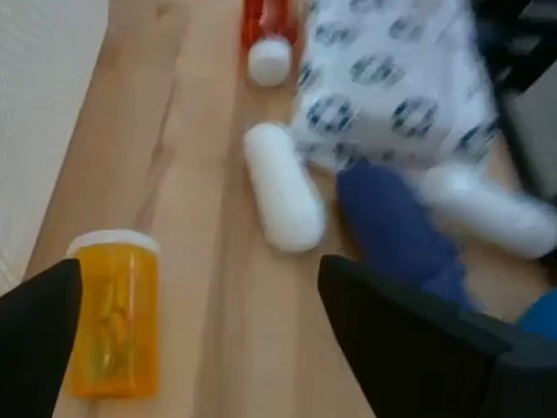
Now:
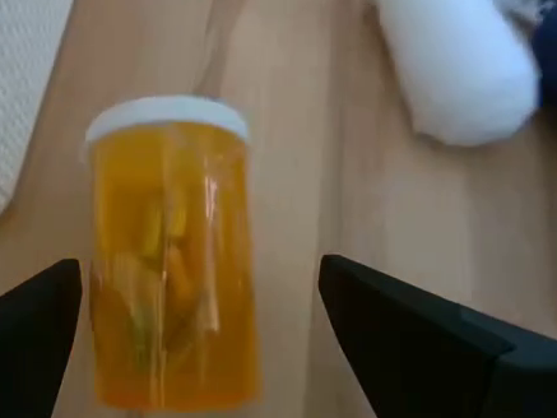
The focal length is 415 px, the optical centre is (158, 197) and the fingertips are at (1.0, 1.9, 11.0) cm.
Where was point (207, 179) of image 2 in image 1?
[128, 273]
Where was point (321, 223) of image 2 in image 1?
[209, 299]
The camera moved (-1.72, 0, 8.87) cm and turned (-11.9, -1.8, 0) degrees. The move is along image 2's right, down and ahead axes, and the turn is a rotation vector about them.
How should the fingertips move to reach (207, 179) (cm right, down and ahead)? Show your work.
Same point in image 1: (128, 273)
Lens distortion: small
Without the rotation = (128, 273) rotated by (11.9, 1.8, 0) degrees = (142, 186)
Disparity in x = 142 - 207 = -65 px
Pixels from centre = 142 - 158 = -16 px
Depth = (focal length · move right - pixels from centre · move ahead) / disparity = (415 · (-1.72) - (-16) · 8.87) / (-65) = (-713.8 - (-141.92)) / (-65) = -571.88 / (-65) = 8.8 cm
Right of the camera = (x - centre x) · depth / focal length = (207 - 158) · 8.8 / 415 = 1.0 cm
Down from the camera = (y - centre y) · depth / focal length = (179 - 197) · 8.8 / 415 = -0.4 cm
From the fingertips = (right, down, depth) - fingertips = (1.0, -0.4, 8.8) - (1.0, 1.9, 11.0) = (0.0, -2.3, -2.2) cm
Between the fingers? no
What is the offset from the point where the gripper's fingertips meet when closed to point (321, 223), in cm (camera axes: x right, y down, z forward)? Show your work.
Same point in image 1: (209, 299)
Lens distortion: small
Without the rotation = (209, 299) rotated by (11.9, 1.8, 0) degrees = (221, 211)
Disparity in x = 221 - 321 = -100 px
Pixels from centre = 221 - 158 = 63 px
Depth = (focal length · move right - pixels from centre · move ahead) / disparity = (415 · (-1.72) - 63 · 8.87) / (-100) = (-713.8 - 558.81) / (-100) = -1272.61 / (-100) = 12.7 cm
Right of the camera = (x - centre x) · depth / focal length = (321 - 158) · 12.7 / 415 = 5.0 cm
Down from the camera = (y - centre y) · depth / focal length = (223 - 197) · 12.7 / 415 = 0.8 cm
From the fingertips = (right, down, depth) - fingertips = (5.0, 0.8, 12.7) - (1.0, 1.9, 11.0) = (4.0, -1.1, 1.7) cm
Between the fingers? no
